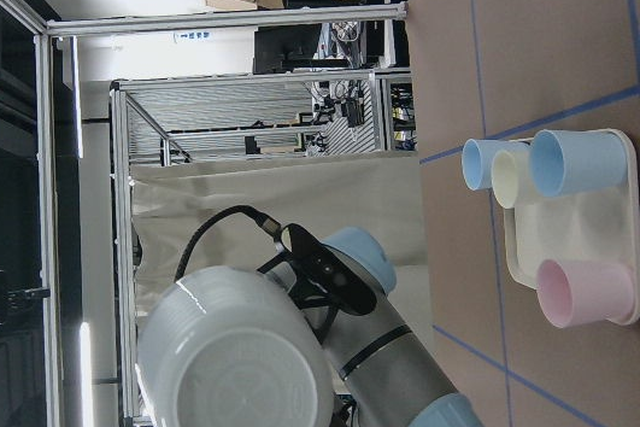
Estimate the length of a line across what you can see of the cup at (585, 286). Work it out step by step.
True size: about 6.6 cm
Endpoints: (585, 261), (585, 322)
Apparent size = 322 - 261 = 61 px
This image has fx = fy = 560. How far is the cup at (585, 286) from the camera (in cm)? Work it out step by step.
Depth = focal length * true size / apparent size = 560 * 6.6 / 61 = 60.6 cm
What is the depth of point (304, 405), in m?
0.302
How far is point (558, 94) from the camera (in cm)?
74.5
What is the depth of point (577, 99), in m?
0.702
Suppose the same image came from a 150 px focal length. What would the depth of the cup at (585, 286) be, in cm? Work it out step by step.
Depth = focal length * true size / apparent size = 150 * 6.6 / 61 = 16.2 cm
